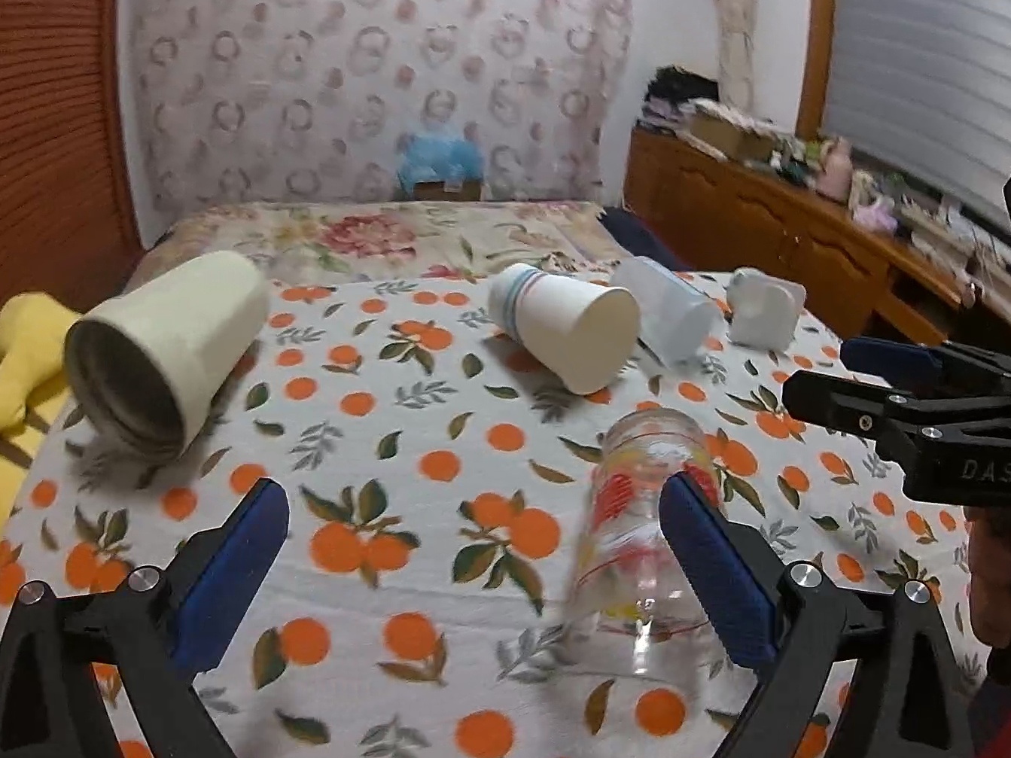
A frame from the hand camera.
> Poking the paper cup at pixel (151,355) so it moves away from the image's vertical centre line: right or left side?
Right.
> To spot the paper cup near the end of an edge-to-edge sweep of the photo, should the sweep begin at the left or right edge?
Right.
